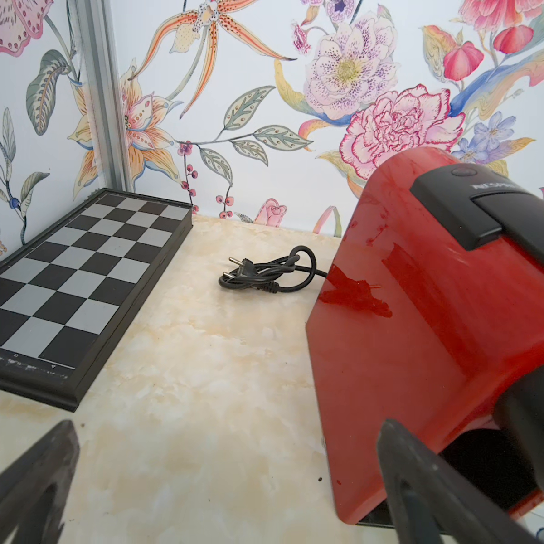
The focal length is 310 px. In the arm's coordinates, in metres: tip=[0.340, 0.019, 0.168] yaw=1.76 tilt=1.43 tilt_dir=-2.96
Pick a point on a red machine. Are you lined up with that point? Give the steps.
Red machine: at (434, 330)
Going straight down, the gripper lands: below the picture
Gap right in the picture ≈ 0.104 m
Gap up in the picture ≈ 0.058 m
Picture right, in the arm's axes = (cos(yaw), sin(yaw)) = (cos(1.76), sin(1.76)) = (-0.188, 0.982)
Picture up, in the arm's axes = (-sin(yaw), cos(yaw)) = (-0.982, -0.188)
Move = gap right × picture right + gap up × picture up = 0.104 × (-0.188, 0.982) + 0.058 × (-0.982, -0.188) = (-0.077, 0.091) m
Target = tip + move = (0.340, 0.019) + (-0.077, 0.091) = (0.263, 0.110) m
Length of the move = √((-0.077)² + 0.091²) = 0.119 m
Lined up (within 0.02 m)? 0.119 ≥ 0.02, so no
